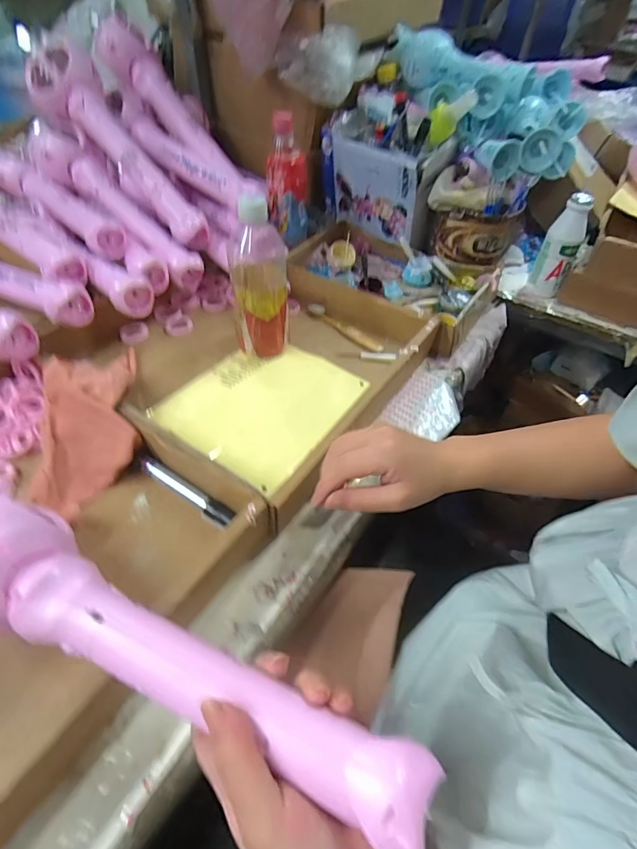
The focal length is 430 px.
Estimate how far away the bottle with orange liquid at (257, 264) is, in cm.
49.5
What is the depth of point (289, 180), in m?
0.616
